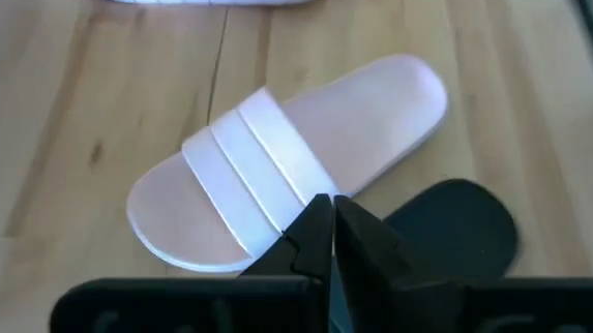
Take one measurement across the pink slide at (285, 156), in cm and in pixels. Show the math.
Real span ≈ 28.3 cm
Edges: (149, 249), (423, 62)
Span in pixels = √((423 - 149)² + (249 - 62)²) = 332 px
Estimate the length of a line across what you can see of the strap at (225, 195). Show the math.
Real span ≈ 2.5 cm
Edges: (213, 204), (244, 184)
Span in pixels = √((244 - 213)² + (204 - 184)²) = 37 px
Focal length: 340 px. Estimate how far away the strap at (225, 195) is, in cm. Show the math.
Distance from the camera = focal length · real span / span in pixels = 340 · 2.5 / 37 = 23.0 cm
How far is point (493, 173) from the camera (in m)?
0.282
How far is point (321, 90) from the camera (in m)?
0.301
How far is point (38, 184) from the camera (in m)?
0.261
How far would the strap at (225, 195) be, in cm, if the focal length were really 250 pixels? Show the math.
Distance from the camera = focal length · real span / span in pixels = 250 · 2.5 / 37 = 16.9 cm
